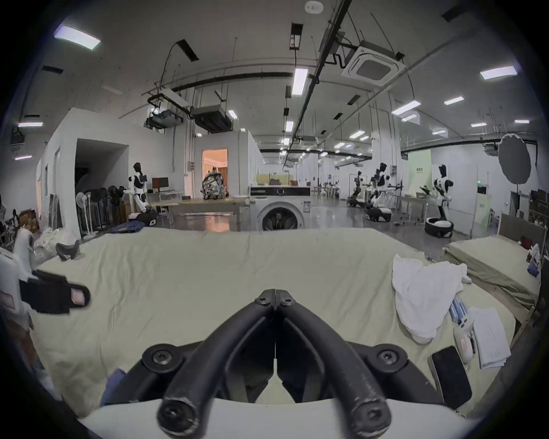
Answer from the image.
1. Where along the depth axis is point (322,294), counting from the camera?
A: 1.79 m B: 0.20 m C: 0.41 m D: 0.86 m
C
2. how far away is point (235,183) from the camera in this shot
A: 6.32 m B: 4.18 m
A
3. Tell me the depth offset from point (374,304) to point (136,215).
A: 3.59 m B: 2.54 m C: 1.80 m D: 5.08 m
B
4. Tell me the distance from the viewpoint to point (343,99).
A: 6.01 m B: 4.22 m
A
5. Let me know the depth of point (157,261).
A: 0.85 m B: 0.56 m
B
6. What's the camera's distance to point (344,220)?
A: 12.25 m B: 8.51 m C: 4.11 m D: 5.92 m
C
